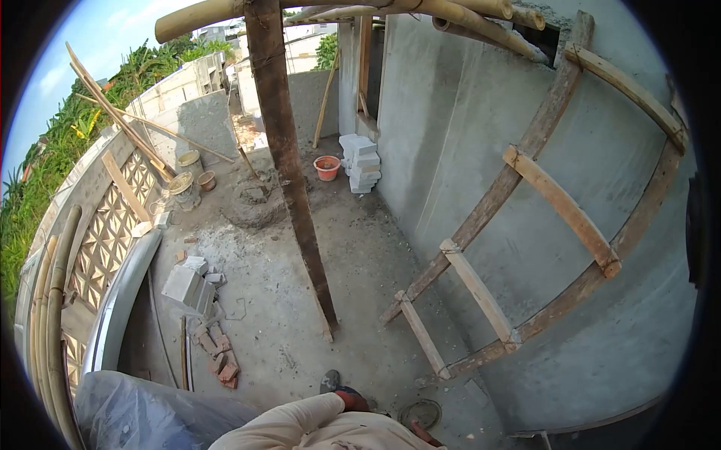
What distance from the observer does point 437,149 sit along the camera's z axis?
51.25 inches

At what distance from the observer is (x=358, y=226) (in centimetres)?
214.8

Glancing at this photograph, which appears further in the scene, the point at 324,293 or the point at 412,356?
the point at 412,356

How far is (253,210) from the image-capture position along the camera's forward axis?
2.126 metres

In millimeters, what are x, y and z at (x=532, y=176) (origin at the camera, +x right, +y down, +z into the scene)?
(540, -166, 525)

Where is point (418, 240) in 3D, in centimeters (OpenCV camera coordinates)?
(53.9, 7.1, 185.2)

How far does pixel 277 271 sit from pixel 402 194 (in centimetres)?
123.1

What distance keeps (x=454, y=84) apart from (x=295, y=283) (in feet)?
5.738

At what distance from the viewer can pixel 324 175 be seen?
8.341ft

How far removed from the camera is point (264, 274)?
1.776 meters

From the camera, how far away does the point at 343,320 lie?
1588mm

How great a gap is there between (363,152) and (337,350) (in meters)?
1.728

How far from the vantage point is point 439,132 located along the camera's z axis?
124.8 cm

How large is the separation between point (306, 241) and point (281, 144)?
30.3 cm

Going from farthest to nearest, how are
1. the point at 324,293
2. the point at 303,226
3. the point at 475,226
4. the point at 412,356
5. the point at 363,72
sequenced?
the point at 363,72 → the point at 412,356 → the point at 324,293 → the point at 475,226 → the point at 303,226

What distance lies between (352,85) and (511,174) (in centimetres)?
236.0

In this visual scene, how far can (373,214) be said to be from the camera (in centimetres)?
225.1

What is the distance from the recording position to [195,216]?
2286 mm

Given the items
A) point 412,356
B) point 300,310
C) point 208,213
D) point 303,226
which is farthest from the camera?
point 208,213

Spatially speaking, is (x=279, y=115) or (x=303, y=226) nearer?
(x=279, y=115)

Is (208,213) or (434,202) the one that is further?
(208,213)

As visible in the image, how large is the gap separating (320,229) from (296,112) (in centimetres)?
182.4

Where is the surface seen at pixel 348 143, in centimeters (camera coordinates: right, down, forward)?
(-4.2, -89.7, 223.6)
